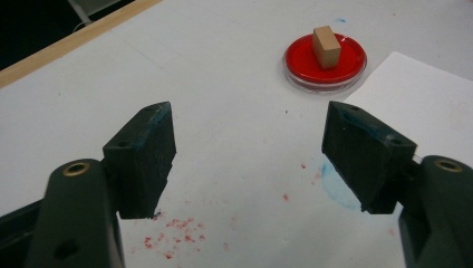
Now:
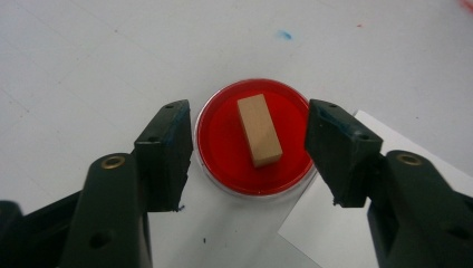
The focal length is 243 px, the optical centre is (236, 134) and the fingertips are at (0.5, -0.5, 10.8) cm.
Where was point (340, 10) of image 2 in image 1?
[380, 7]
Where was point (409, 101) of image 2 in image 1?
[433, 48]
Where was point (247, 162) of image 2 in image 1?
[317, 67]
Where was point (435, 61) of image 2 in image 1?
[452, 29]
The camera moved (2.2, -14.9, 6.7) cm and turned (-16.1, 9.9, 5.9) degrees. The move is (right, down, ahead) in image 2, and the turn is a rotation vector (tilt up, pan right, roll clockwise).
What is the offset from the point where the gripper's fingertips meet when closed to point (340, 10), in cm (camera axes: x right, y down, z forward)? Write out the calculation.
Match in image 1: (380, 7)
Lens distortion: small
Corrected for the turn = (380, 7) rotated by (16.1, -9.9, -5.9) degrees = (333, -96)
Shift in y = -96 − 10 = -106 px
Pixels from centre = -96 − 134 = -230 px
Depth = (focal length × move down − pixels from centre × move ahead) / shift = (243 × (-14.9) − (-230) × 6.7) / (-106) = (-3620.7 − (-1541)) / (-106) = -2079.7 / (-106) = 19.6 cm
Right of the camera = (x − centre x) × depth / focal length = (340 − 236) × 19.6 / 243 = 8.4 cm
Down from the camera = (y − centre y) × depth / focal length = (10 − 134) × 19.6 / 243 = -10.0 cm
Offset = (right, down, depth) − fingertips = (8.4, -10.0, 19.6) − (0.5, -0.5, 10.8) = (7.9, -9.5, 8.8) cm
Between the fingers? no
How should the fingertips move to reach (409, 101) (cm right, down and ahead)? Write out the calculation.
Match in image 1: (433, 48)
Lens distortion: small
Corrected for the turn = (433, 48) rotated by (16.1, -9.9, -5.9) degrees = (382, -43)
Shift in y = -43 − 101 = -144 px
Pixels from centre = -43 − 134 = -177 px
Depth = (focal length × move down − pixels from centre × move ahead) / shift = (243 × (-14.9) − (-177) × 6.7) / (-144) = (-3620.7 − (-1185.9)) / (-144) = -2434.8 / (-144) = 16.9 cm
Right of the camera ≈ 12.2 cm
Down from the camera ≈ -2.3 cm
Offset = (right, down, depth) − fingertips = (12.2, -2.3, 16.9) − (0.5, -0.5, 10.8) = (11.7, -1.8, 6.1) cm
Between the fingers? no
